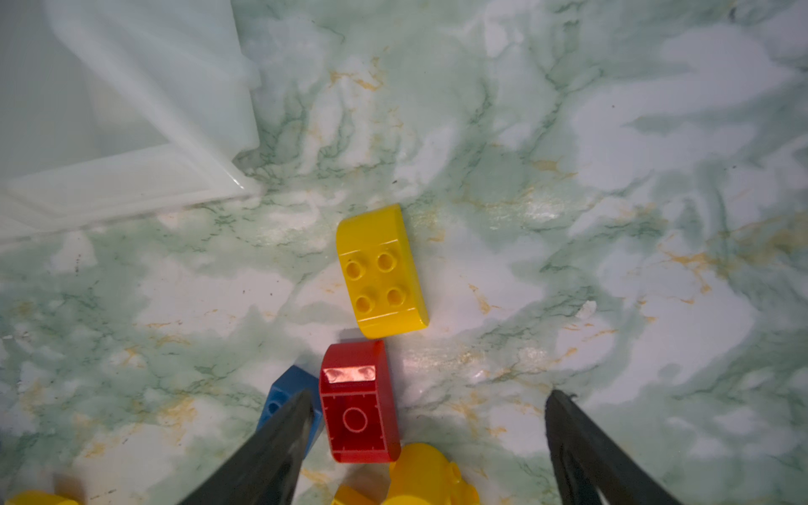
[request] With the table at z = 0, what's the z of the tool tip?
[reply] 6.2 cm.
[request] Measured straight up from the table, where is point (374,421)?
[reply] 2.0 cm.
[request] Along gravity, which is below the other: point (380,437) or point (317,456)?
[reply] Point (317,456).
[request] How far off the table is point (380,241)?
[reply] 1.9 cm.
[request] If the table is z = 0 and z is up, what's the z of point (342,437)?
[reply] 2.1 cm.
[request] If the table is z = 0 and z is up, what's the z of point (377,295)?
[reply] 1.9 cm.
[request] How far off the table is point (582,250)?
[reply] 0.0 cm.
